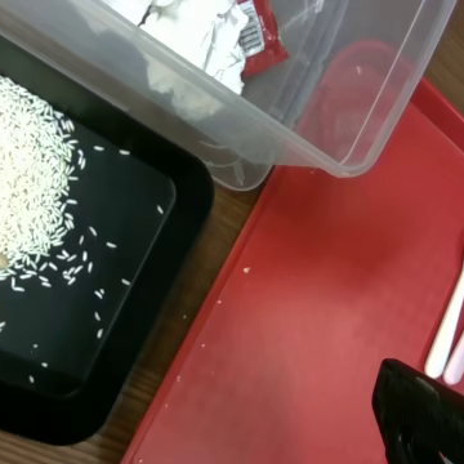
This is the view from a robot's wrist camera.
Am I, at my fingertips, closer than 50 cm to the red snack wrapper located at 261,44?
Yes

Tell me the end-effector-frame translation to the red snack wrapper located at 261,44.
5.8 cm right, 6.3 cm up, 24.1 cm forward

